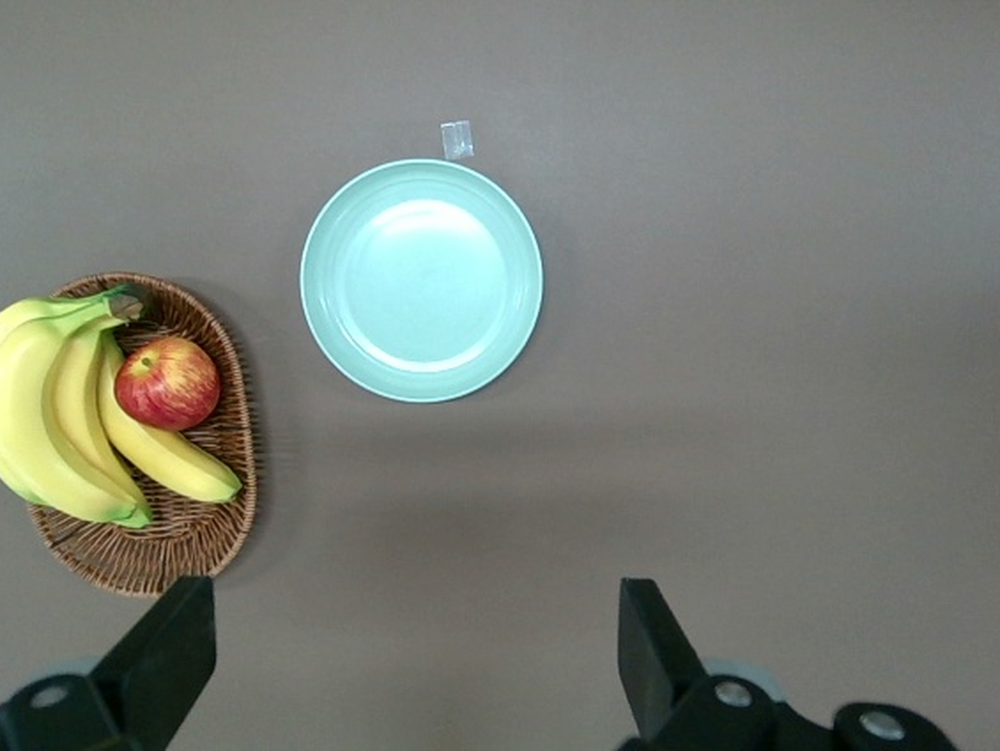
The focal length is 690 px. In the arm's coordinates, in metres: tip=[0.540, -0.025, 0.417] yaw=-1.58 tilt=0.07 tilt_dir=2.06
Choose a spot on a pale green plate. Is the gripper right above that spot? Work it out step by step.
Pale green plate: pixel (422, 280)
Spot straight below the gripper: (479, 348)
Error right in the image ~ -0.048 m
Error up in the image ~ 0.057 m
Image right, in the arm's axes = (cos(yaw), sin(yaw)) = (cos(-1.58), sin(-1.58)) = (-0.009, -1.000)
Image up, in the arm's axes = (-sin(yaw), cos(yaw)) = (1.000, -0.009)
Move = error right * image right + error up * image up = -0.048 * (-0.009, -1.000) + 0.057 * (1.000, -0.009) = (0.057, 0.047) m
New position = tip + move = (0.540, -0.025) + (0.057, 0.047) = (0.597, 0.022) m
Distance to move = sqrt(0.057**2 + 0.047**2) = 0.074 m
Lined up (within 0.02 m)? 0.074 >= 0.02, so no
